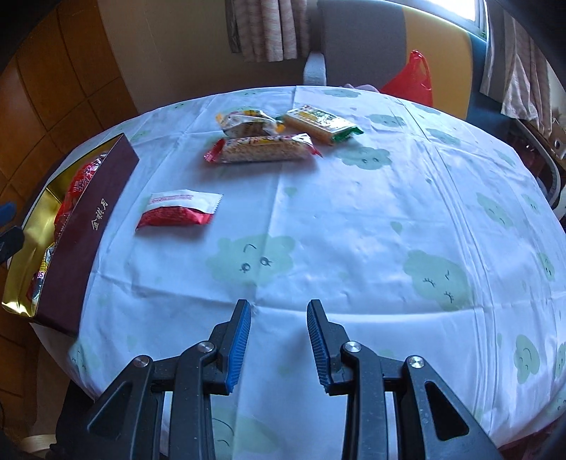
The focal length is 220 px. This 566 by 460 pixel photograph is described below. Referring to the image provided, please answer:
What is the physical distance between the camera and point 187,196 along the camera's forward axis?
0.618 ft

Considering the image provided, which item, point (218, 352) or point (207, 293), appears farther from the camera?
point (207, 293)

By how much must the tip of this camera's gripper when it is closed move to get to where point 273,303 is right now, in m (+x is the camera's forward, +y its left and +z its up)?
(0.012, 0.004, -0.001)

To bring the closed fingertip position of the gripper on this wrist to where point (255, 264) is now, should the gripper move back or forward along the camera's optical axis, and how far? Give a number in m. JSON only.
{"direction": "forward", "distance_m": 0.029}

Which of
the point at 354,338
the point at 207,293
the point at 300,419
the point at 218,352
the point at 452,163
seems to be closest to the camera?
the point at 218,352

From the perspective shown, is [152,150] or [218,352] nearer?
[218,352]

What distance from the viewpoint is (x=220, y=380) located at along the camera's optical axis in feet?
0.207

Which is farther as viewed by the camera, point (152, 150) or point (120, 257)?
point (152, 150)

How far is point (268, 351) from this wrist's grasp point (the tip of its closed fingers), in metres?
0.030

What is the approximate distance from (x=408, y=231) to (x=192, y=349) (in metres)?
0.176

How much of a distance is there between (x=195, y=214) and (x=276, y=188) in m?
0.079

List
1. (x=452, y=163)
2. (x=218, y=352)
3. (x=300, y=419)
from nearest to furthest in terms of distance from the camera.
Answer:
(x=218, y=352) < (x=300, y=419) < (x=452, y=163)

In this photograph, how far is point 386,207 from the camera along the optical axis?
0.176 m

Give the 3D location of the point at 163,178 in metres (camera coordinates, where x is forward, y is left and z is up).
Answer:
(0.233, 0.141, 0.084)

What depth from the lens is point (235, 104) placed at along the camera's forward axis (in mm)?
329

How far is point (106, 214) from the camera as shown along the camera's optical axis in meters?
0.199

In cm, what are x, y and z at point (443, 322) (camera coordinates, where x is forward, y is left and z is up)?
(11.6, -11.9, -5.5)

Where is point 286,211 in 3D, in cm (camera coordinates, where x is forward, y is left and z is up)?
(18.4, -0.7, 3.0)

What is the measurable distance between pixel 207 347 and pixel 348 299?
0.318ft

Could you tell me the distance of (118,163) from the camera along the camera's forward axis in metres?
0.218

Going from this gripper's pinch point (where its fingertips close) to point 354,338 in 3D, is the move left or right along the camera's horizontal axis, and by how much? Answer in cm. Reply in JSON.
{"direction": "right", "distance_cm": 4.7}

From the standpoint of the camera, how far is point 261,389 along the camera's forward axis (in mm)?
112

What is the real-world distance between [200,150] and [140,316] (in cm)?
21.6

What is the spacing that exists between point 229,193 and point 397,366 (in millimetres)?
195

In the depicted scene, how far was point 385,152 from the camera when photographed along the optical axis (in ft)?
0.723

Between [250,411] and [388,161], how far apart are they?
265mm

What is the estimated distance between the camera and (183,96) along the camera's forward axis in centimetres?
117.2
